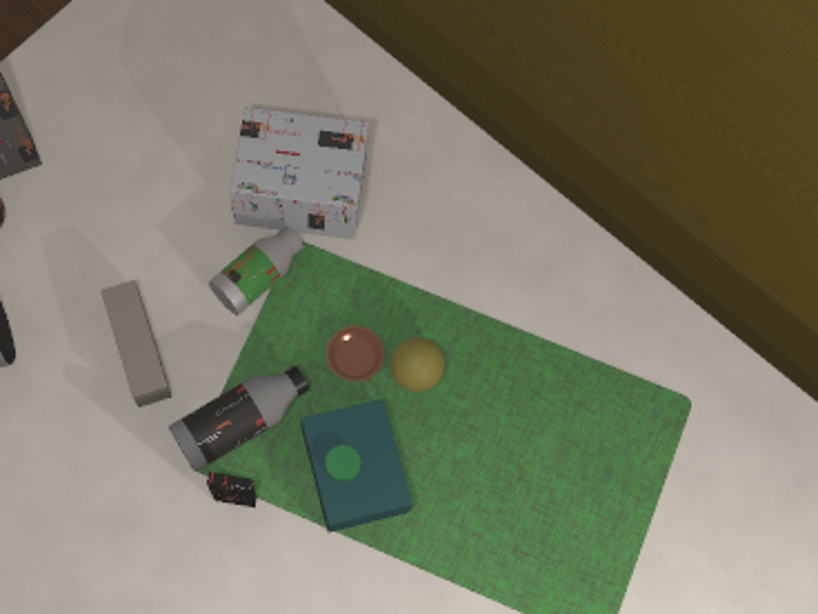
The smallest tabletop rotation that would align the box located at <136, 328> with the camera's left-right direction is 70°.
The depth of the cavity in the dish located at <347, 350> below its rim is 0.011 m.
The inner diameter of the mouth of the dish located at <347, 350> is 0.057 m.
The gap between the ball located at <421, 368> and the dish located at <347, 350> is 0.010 m.
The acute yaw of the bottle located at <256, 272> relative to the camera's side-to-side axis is 45°.
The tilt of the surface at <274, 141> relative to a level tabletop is 0°.
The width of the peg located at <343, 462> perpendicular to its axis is 0.035 m.
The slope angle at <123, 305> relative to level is 0°.
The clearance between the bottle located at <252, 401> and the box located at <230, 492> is 0.022 m.
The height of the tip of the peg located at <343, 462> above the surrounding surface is 0.012 m.
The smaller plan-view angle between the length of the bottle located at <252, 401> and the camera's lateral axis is 33°.
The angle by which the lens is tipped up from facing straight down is 21°.
